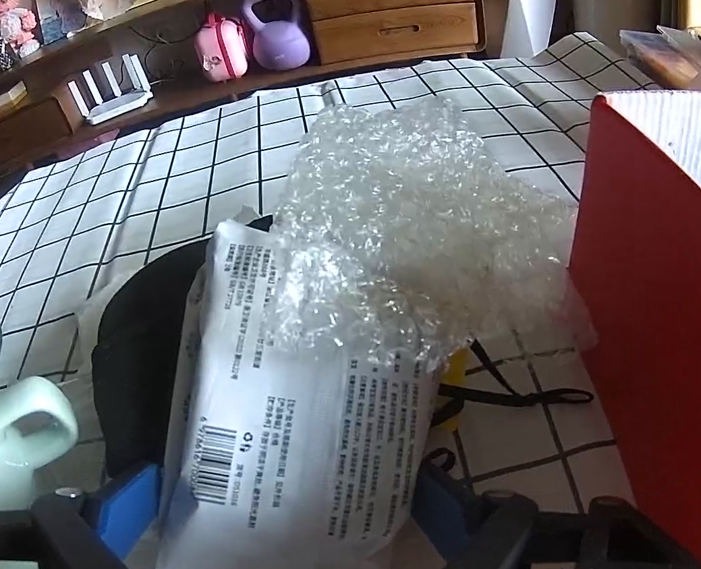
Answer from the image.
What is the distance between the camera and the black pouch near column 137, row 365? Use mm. 158mm
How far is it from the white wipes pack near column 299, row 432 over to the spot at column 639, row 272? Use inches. 4.6in
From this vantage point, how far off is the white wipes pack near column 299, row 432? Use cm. 13.6cm
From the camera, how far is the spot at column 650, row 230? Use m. 0.132m
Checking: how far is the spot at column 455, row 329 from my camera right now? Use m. 0.148m
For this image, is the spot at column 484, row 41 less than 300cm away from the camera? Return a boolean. true
